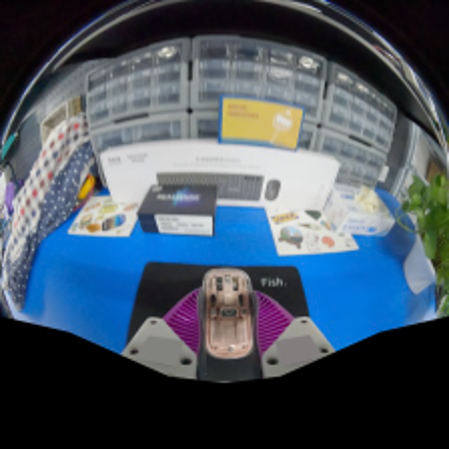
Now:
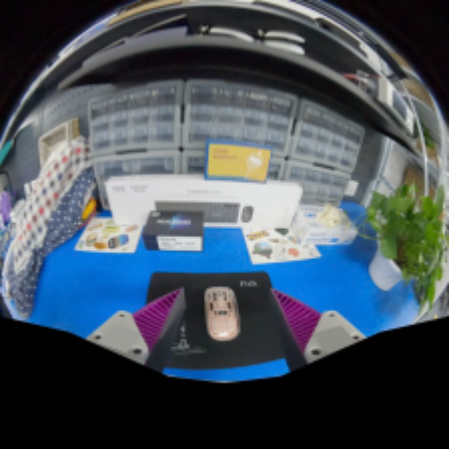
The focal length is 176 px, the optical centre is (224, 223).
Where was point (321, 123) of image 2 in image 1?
[355, 91]
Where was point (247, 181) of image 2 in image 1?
[273, 147]
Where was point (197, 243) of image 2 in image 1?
[206, 225]
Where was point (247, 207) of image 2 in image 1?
[273, 181]
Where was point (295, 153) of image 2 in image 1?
[329, 120]
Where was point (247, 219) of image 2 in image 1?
[272, 197]
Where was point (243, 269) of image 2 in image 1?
[266, 262]
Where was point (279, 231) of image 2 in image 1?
[310, 214]
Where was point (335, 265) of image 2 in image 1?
[373, 260]
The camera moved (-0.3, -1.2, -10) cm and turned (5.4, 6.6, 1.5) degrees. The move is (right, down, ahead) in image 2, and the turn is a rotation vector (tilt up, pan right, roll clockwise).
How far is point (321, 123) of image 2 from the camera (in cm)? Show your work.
In image 1: (355, 91)
Lens distortion: too large to triangulate
Depth by eye ≈ 38.5 cm
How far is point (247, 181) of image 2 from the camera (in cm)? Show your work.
In image 1: (273, 147)
Lens distortion: too large to triangulate
Depth by eye ≈ 42.0 cm
